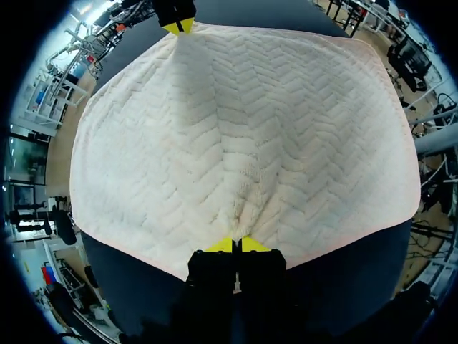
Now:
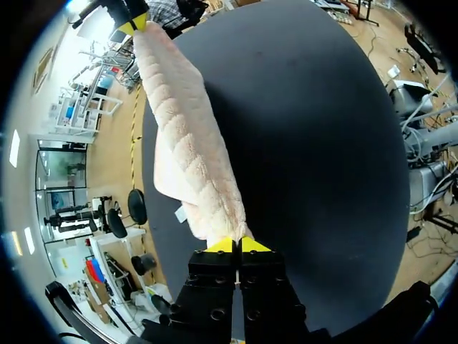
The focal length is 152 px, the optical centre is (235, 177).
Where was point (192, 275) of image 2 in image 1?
on the gripper
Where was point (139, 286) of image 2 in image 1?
[97, 298]
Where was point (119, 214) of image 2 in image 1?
[71, 218]
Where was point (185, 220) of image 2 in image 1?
[112, 230]
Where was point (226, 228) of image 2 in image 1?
moved
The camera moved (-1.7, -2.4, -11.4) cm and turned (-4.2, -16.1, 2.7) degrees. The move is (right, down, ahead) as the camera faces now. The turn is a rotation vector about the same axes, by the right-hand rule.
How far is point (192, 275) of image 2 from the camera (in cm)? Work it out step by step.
Match in image 1: it moves with the camera, so can't triangulate
Estimated depth ≈ 7.6 cm
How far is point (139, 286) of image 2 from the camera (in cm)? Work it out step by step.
Match in image 1: (97, 298)
Lens distortion: too large to triangulate
Estimated depth ≈ 189.6 cm
